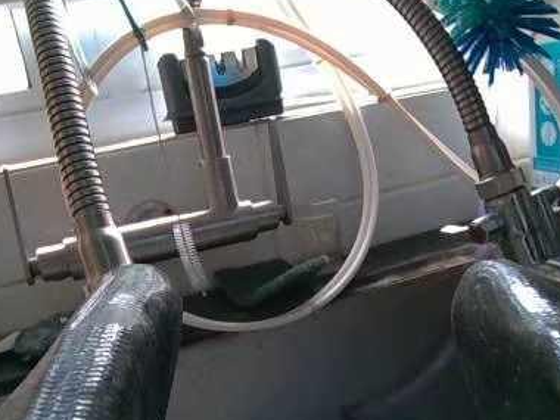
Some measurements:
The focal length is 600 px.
estimated depth of point [285, 360]	17.0 inches
estimated depth of point [126, 202]	17.3 inches
estimated depth of point [322, 249]	18.4 inches
estimated depth of point [333, 260]	18.3 inches
estimated depth of point [370, 187]	19.0 inches
estimated depth of point [268, 361]	16.8 inches
